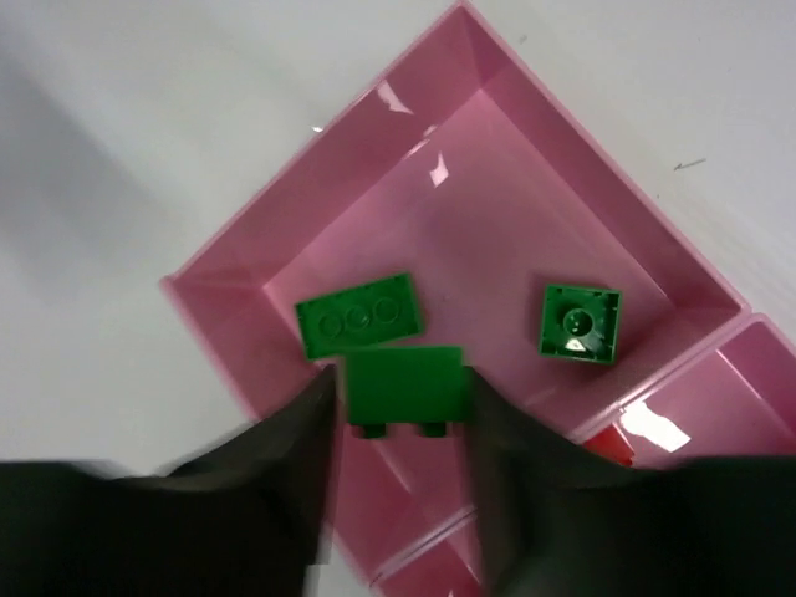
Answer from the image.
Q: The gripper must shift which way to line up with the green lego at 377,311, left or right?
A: left
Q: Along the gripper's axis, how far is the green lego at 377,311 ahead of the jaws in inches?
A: 3.1 inches
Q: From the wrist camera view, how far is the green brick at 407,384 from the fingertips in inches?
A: 0.9 inches
